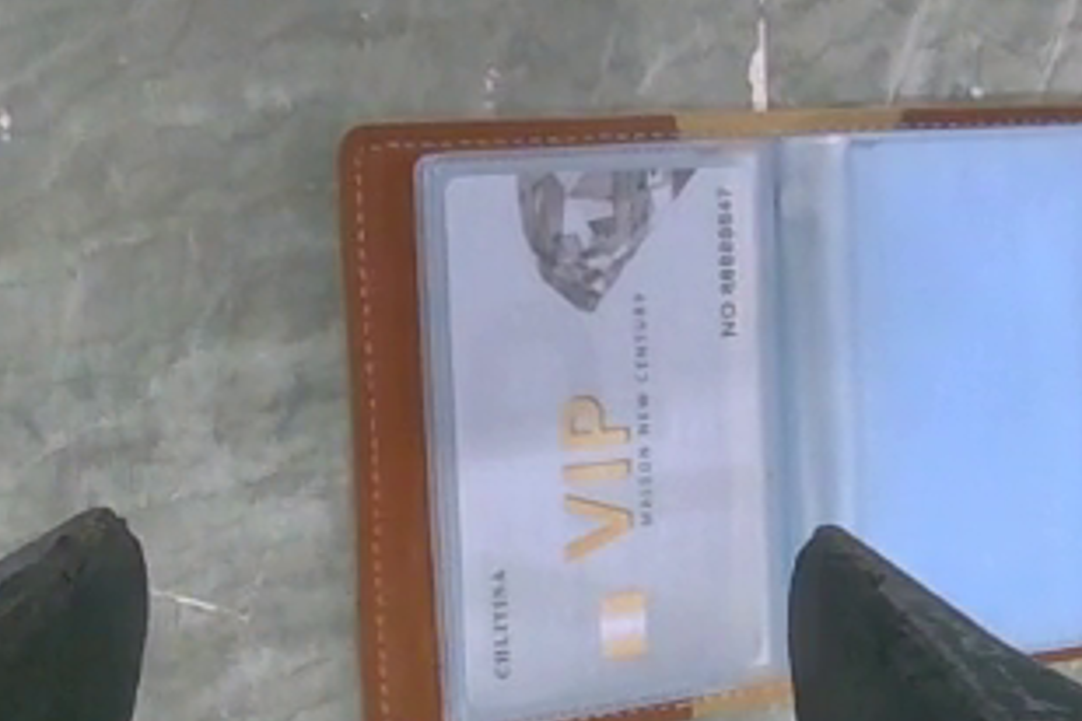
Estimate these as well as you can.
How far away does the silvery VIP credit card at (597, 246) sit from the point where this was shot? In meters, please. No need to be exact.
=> ~0.25 m
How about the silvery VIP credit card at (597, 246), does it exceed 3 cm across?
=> yes
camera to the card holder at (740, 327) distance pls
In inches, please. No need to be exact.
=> ~10 in
